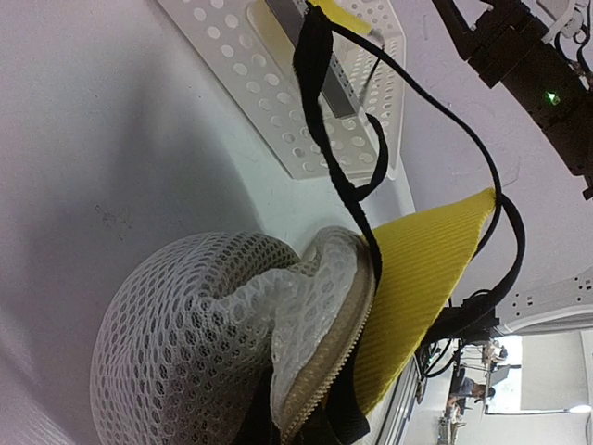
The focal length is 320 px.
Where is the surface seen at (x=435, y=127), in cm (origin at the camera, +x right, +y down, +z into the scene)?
(26.3, -16.2, 51.3)

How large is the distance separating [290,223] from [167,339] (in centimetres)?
15.2

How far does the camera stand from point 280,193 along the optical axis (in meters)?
0.239

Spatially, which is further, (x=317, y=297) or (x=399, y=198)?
(x=399, y=198)

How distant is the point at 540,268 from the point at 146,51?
0.823 meters

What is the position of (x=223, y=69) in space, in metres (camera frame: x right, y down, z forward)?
(-0.041, -0.094, 0.185)

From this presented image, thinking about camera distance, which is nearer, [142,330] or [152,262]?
[142,330]

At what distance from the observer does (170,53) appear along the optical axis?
164 mm

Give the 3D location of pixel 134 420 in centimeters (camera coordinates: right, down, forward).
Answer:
(-6.1, 8.0, 9.7)

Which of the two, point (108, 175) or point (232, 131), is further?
point (232, 131)

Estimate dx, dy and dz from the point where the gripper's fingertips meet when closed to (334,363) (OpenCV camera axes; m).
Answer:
(0.013, -0.016, -0.020)

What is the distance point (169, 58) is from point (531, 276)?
82.0cm

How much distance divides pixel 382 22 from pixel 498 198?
1.122 feet

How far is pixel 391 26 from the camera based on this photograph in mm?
351

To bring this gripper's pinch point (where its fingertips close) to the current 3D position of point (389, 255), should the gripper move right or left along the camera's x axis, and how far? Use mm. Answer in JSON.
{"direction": "right", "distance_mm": 38}

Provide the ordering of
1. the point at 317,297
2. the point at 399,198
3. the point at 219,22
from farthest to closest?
the point at 399,198 > the point at 219,22 > the point at 317,297

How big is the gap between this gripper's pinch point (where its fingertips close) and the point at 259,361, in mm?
16

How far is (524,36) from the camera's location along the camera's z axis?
0.144 m

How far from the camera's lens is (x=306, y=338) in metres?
0.077

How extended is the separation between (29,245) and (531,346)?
5483mm

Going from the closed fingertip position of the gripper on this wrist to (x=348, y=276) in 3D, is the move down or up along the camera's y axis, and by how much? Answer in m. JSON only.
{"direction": "up", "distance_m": 0.035}

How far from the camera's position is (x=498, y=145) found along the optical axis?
1.581ft

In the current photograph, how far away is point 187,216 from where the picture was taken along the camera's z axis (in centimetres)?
16.8

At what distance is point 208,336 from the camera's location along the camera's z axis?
0.108 meters

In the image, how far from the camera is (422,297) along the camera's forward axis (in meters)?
0.094

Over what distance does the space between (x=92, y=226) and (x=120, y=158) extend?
3.6 centimetres

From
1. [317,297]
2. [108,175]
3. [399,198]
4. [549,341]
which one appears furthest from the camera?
[549,341]
